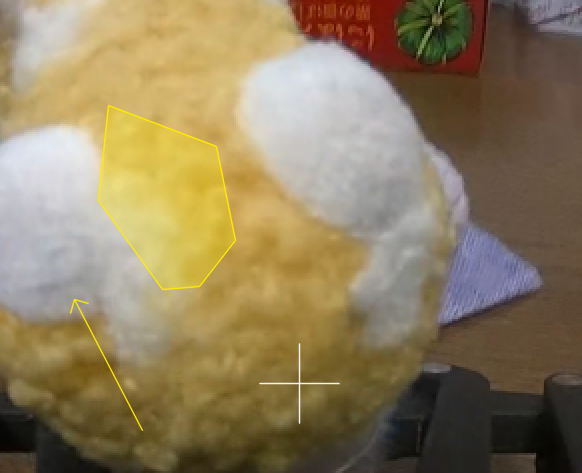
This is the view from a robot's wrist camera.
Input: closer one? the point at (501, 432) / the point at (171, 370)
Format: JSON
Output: {"answer": "point at (171, 370)"}
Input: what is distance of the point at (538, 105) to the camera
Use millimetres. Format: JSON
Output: {"answer_mm": 390}
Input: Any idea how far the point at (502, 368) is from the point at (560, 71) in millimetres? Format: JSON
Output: {"answer_mm": 353}
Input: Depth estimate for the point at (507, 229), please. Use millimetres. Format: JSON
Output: {"answer_mm": 263}
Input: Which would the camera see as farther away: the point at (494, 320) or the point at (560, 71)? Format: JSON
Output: {"answer": "point at (560, 71)"}
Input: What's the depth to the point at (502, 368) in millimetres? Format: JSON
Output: {"answer_mm": 190}
